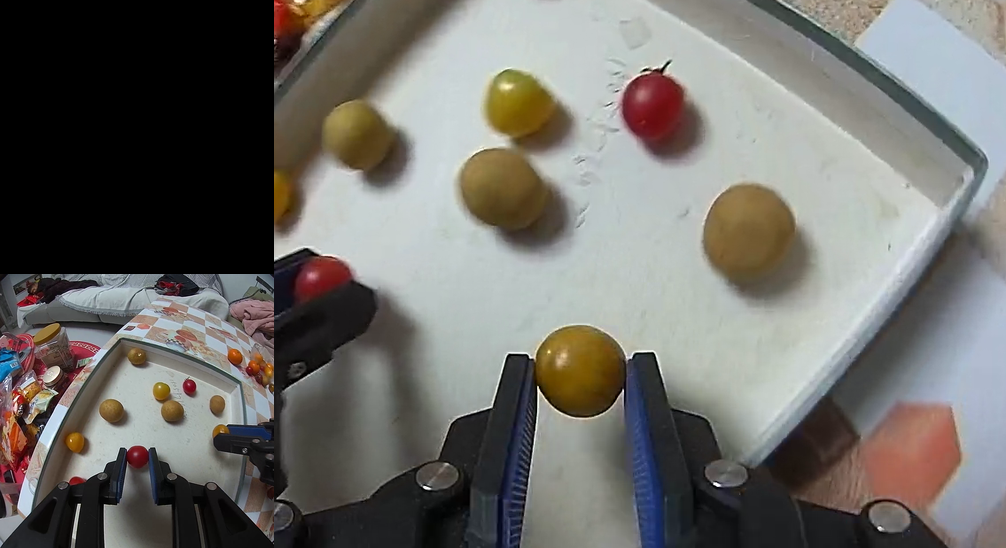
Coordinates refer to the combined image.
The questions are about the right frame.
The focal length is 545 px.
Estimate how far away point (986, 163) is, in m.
0.103
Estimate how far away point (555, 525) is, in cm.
14.5
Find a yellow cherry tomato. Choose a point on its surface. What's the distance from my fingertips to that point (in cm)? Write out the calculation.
Where the fingertips would meet: pixel (582, 384), depth ≈ 12.9 cm
Yellow cherry tomato: pixel (580, 371), depth ≈ 11.5 cm
Forward = object depth - fingertip depth = 11.5 - 12.9 = -1.4 cm
Right of the fingertips ≈ 0.0 cm
Down from the fingertips ≈ -0.7 cm
Total distance = √(forward² + right² + down²) = √((-1.4)² + 0.0² + (-0.7)²) = 1.6 cm
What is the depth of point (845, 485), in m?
0.127
